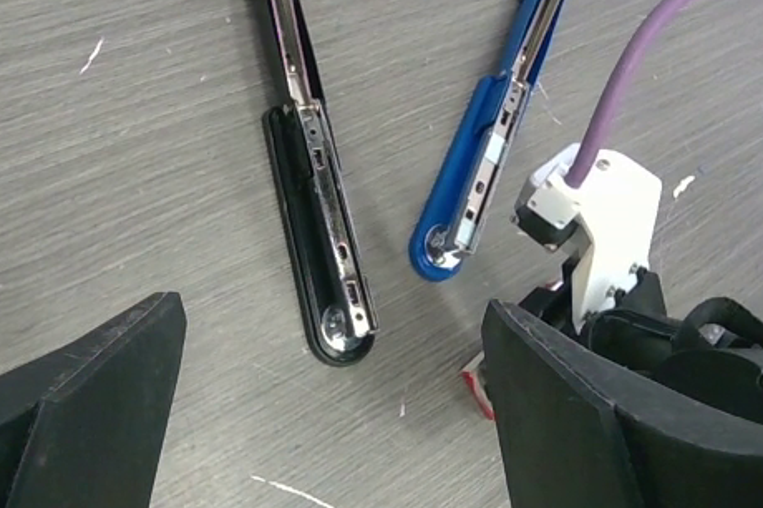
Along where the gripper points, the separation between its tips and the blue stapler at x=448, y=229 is 17.6 cm.
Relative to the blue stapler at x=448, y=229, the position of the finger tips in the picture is lower.
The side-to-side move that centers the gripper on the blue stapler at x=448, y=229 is 6.8 cm right.
